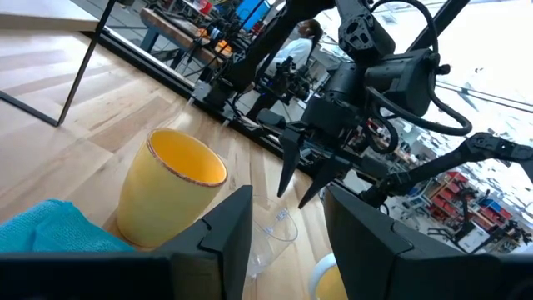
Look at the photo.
From the wrist cam's point of view, where is the teal cloth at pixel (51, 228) relative to the gripper's aim, horizontally and vertically (cm)? Return JSON. Count left and up as positive.
Answer: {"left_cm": 18.8, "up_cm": -7.8}
Compute the lateral displacement of the pale handle from the center of the fingertips. (Unit: cm) Return JSON. Use signs: + is left.
Answer: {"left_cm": -5.4}
Should the arm shift up or down, in the image from its camera, to be aimed at the pale handle? Return JSON.
Answer: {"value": "down"}
Gripper needs to go left or right to reach the mug at pixel (176, 176)? Return JSON.
Answer: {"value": "left"}
Ignoring left-right and up-down, how far ahead of the fingers along the approach axis is the teal cloth (cm)? Return JSON.
Answer: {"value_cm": 8.7}
